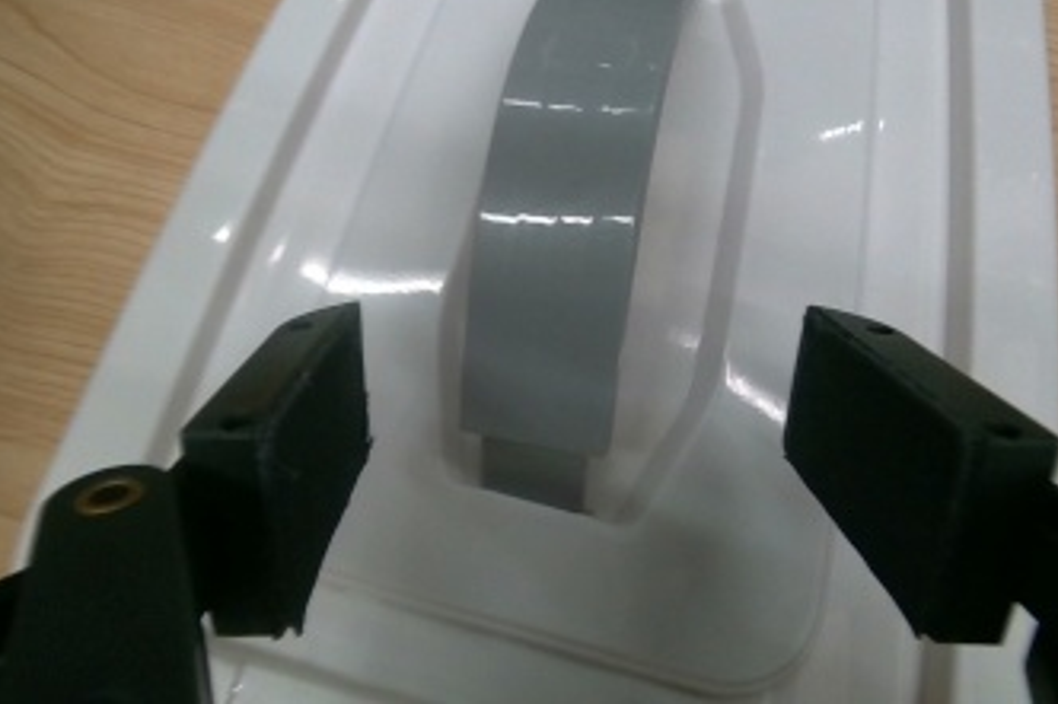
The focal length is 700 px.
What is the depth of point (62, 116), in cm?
16.2
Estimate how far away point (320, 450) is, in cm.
8.0
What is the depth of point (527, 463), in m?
0.127
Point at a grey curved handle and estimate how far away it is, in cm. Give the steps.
Position in the image: (578, 119)
Edges: (481, 202), (634, 235)
Size in the image = sqrt((634 - 481)^2 + (235 - 202)^2) = 157 px
True size ≈ 2.3 cm
Distance = focal length * true size / size in the image = 700 * 2.3 / 157 = 10.3 cm
